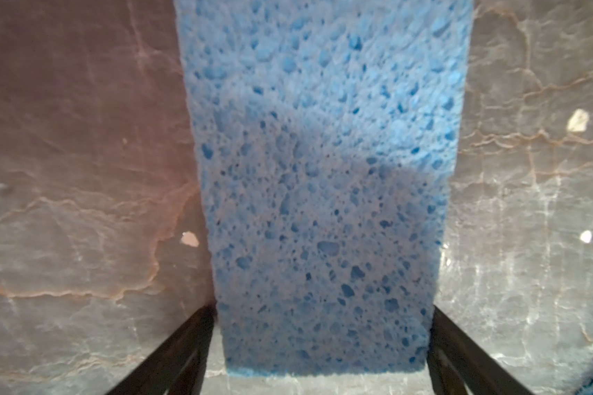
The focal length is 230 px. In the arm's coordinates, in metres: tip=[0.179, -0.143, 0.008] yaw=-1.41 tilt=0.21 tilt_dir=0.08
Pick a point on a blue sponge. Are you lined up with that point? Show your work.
Blue sponge: pixel (359, 130)
Going straight down, the gripper lands at: (314, 321)
Error right in the image ≈ 0.013 m
Error up in the image ≈ 0.071 m
Image right, in the arm's axes = (cos(yaw), sin(yaw)) = (cos(-1.41), sin(-1.41)) = (0.160, -0.987)
Image up, in the arm's axes = (-sin(yaw), cos(yaw)) = (0.987, 0.160)
Move = error right × image right + error up × image up = 0.013 × (0.160, -0.987) + 0.071 × (0.987, 0.160) = (0.072, -0.001) m
New position = tip + move = (0.179, -0.143) + (0.072, -0.001) = (0.251, -0.144) m
Length of the move = √(0.072² + (-0.001)²) = 0.072 m
Lined up (within 0.02 m)? 0.072 ≥ 0.02, so no
